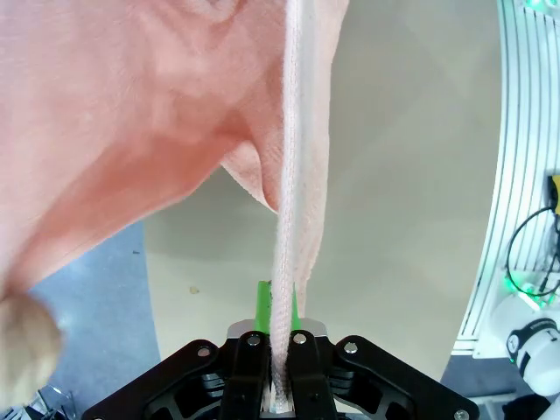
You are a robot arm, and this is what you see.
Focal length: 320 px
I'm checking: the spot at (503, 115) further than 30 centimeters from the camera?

yes

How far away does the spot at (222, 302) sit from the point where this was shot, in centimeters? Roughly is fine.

55 centimeters

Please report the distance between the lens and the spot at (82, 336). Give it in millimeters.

1918 millimeters

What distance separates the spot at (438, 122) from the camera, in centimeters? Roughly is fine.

42 centimeters

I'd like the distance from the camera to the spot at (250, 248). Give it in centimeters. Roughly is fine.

52 centimeters

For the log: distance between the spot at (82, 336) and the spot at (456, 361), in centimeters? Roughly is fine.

253 centimeters

